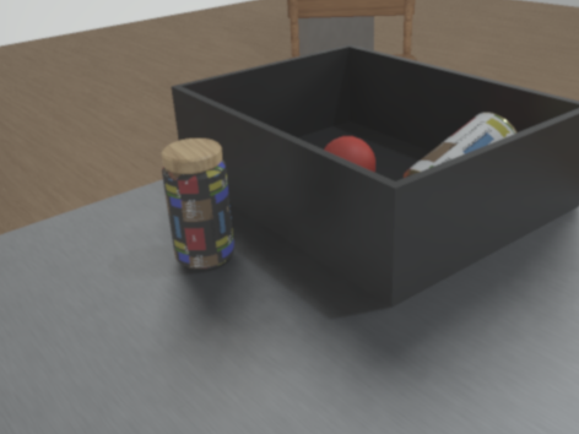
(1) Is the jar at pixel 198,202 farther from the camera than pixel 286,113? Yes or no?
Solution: No.
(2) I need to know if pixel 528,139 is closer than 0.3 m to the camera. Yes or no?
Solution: No.
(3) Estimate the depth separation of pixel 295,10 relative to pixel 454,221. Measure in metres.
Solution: 1.530 m.
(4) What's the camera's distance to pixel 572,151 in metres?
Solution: 0.676 m.
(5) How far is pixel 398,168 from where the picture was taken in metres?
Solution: 0.840 m.
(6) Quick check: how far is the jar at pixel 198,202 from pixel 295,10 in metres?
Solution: 1.657 m.
